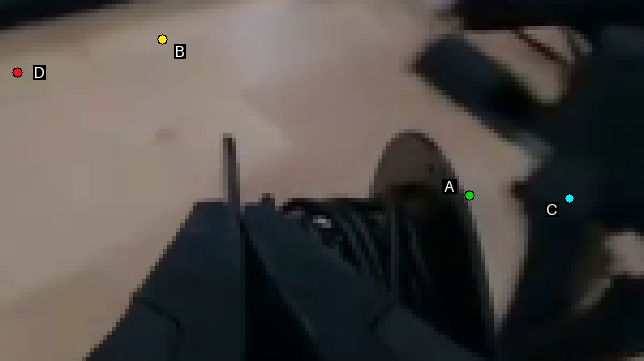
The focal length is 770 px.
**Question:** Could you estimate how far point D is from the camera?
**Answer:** About 31.9 cm.

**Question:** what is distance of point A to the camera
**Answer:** About 39.4 cm.

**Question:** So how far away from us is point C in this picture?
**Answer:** About 25.7 cm.

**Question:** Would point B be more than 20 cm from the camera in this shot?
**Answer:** Yes.

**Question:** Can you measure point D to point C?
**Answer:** About 22.2 cm.

